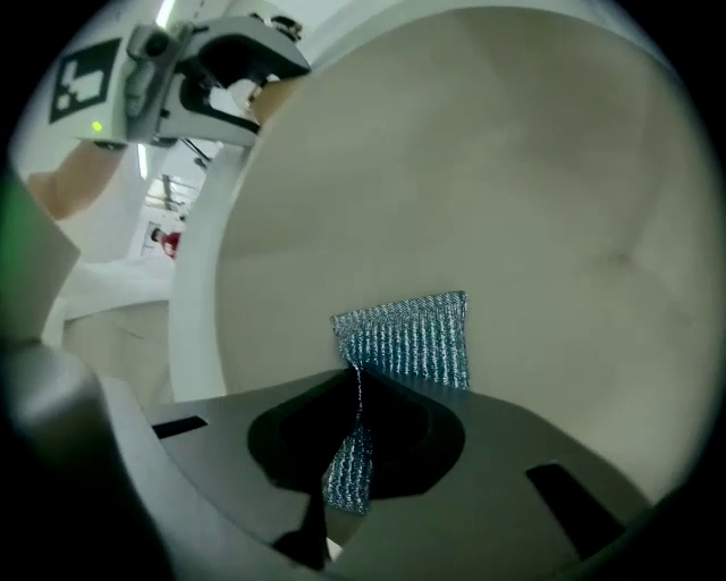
Estimate the real-world distance between the surface at (463, 325) and the surface at (499, 229). Use a full sentence.
In the real scene, the surface at (463, 325) and the surface at (499, 229) are separated by 2.5 inches, point to point.

Would you say the surface at (492, 281) sits under 7 inches away from the camera? Return a boolean.
true

Any idea how far the surface at (364, 335) is from the surface at (492, 281)? Use a full sentence.
The surface at (492, 281) lies at a distance from the surface at (364, 335) of about 3.3 inches.

depth from camera for the surface at (430, 333)
Use a full sentence.
The range from the camera to the surface at (430, 333) is 4.2 inches.

I'm trying to tell which is farther from the camera, the surface at (353, 317) or the surface at (499, 229). Use a full sentence.
Between the surface at (353, 317) and the surface at (499, 229), the more distant from the lens is the surface at (353, 317).

Need depth of the surface at (463, 325) from the camera. Use a full sentence.
The z-distance from the camera to the surface at (463, 325) is 4.0 inches.

